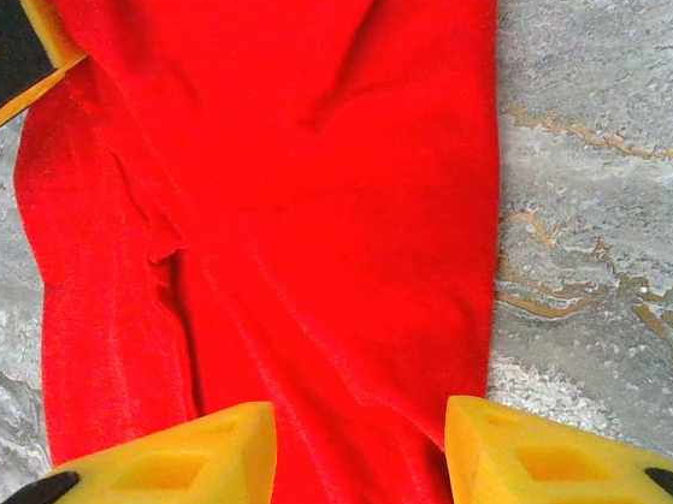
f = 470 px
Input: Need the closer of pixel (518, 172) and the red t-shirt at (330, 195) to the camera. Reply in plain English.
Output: Pixel (518, 172).
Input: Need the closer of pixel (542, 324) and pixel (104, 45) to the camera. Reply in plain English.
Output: Pixel (542, 324).
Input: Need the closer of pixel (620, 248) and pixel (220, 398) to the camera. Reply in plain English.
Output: Pixel (620, 248).
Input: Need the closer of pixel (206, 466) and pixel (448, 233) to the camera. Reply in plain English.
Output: Pixel (206, 466).
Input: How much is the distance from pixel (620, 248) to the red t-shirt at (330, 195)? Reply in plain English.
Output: ~8.9 centimeters
